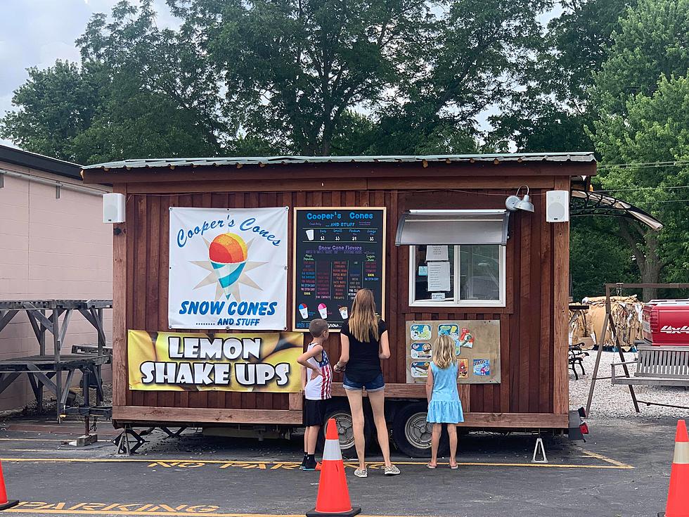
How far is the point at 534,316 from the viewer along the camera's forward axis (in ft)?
30.7

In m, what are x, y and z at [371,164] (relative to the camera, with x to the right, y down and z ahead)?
(0.30, -1.05, 9.48)

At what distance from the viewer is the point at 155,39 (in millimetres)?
36469

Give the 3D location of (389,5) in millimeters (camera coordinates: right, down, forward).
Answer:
(1982, -11065, 37312)

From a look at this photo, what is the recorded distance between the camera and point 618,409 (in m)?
13.9

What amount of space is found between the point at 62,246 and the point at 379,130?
2363 cm

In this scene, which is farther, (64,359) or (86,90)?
(86,90)

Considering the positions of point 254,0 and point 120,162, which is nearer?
point 120,162

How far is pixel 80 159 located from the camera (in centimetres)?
3900

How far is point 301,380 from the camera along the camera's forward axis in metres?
9.64

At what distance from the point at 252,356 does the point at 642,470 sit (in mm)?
4370

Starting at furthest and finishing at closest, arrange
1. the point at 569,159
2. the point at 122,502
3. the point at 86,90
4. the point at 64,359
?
the point at 86,90, the point at 64,359, the point at 569,159, the point at 122,502

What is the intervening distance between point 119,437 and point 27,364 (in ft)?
11.0

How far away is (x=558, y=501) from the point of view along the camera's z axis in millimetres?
7246

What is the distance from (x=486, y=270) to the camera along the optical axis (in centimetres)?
944

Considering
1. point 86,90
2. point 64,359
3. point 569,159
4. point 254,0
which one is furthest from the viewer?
point 86,90

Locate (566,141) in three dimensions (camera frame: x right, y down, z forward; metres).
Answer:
(10.05, -5.29, 38.69)

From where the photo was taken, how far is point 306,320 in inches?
382

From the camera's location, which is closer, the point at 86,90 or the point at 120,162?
the point at 120,162

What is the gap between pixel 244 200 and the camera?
9953 mm

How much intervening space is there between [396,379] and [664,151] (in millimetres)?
28240

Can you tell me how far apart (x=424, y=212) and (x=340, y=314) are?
1.47 metres

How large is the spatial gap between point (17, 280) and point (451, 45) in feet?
87.2
